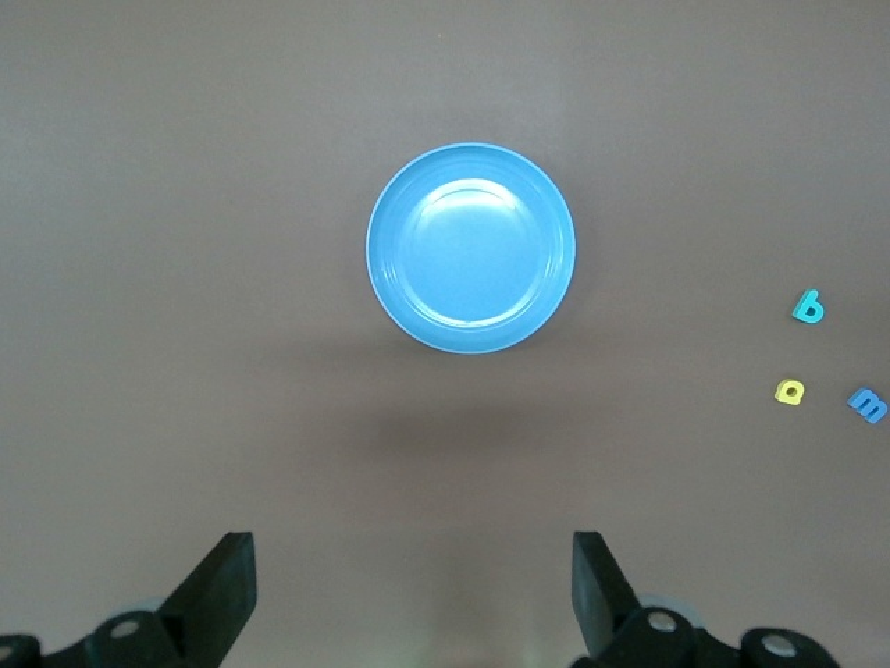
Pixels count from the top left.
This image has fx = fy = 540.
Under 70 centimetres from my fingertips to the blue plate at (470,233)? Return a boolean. true
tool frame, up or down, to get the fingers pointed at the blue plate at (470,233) up
